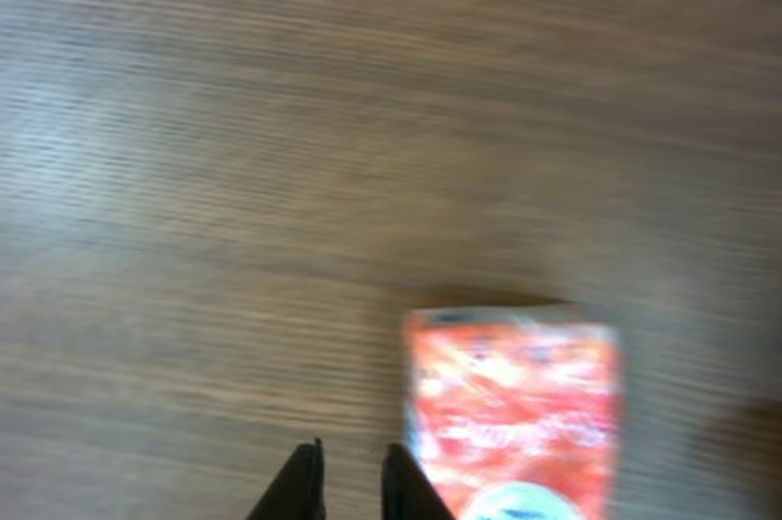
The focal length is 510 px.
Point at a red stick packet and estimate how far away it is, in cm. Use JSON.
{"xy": [511, 414], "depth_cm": 13.9}
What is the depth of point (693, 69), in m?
0.15
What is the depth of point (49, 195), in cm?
16.0
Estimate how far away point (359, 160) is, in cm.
15.5
